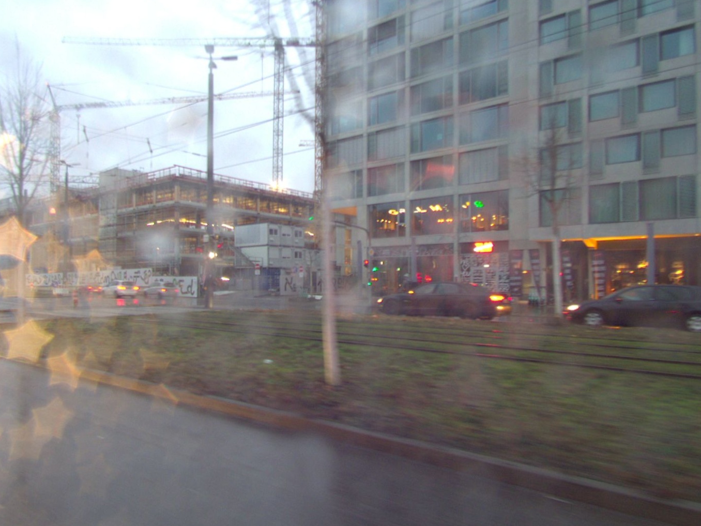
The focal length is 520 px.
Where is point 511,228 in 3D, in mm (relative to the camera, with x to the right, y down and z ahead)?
(11536, -2401, 39437)

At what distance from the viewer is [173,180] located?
230 ft

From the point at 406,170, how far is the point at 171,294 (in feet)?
75.4

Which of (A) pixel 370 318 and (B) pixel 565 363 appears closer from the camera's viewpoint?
(B) pixel 565 363

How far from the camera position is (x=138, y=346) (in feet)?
34.8

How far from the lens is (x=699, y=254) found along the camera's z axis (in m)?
33.5

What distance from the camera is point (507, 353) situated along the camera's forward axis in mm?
9521

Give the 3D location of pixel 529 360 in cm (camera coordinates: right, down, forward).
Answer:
(279, 151, 860)

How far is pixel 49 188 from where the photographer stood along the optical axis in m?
12.8

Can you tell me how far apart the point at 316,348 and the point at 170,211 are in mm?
68707

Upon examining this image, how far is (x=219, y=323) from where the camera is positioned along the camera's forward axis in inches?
639

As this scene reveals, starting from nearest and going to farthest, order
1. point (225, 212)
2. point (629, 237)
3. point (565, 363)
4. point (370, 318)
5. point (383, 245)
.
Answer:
point (565, 363)
point (370, 318)
point (629, 237)
point (383, 245)
point (225, 212)

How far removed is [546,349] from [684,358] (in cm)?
210

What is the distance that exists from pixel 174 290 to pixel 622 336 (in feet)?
128

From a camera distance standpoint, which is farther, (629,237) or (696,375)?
(629,237)

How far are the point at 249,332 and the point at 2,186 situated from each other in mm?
7641

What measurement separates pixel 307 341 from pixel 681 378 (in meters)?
6.51

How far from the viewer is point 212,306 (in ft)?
81.1

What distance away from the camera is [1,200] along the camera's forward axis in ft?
41.3

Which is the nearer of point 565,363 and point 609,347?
point 565,363

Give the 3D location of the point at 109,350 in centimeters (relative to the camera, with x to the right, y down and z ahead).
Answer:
(-468, 165, 951)

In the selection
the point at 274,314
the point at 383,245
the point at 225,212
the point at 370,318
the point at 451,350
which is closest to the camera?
the point at 451,350

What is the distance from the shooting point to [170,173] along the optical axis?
231ft
